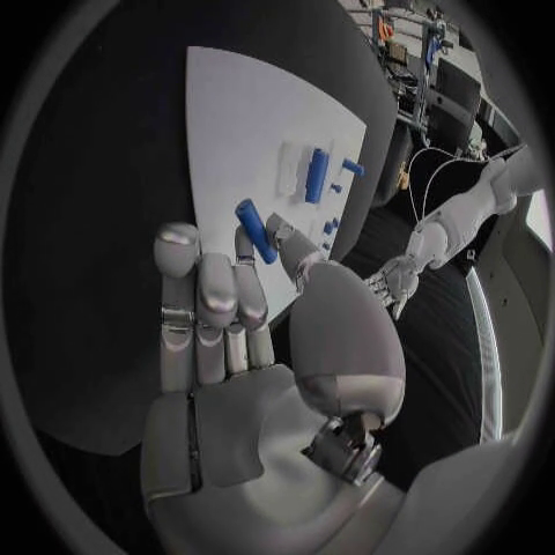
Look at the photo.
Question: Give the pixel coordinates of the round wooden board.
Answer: not found

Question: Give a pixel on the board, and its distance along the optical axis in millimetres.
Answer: (249, 104), 116 millimeters

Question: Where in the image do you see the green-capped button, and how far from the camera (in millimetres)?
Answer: not in view

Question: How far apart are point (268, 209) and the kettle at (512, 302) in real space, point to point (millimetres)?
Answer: not in view

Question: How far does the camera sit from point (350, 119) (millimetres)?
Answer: 226 millimeters

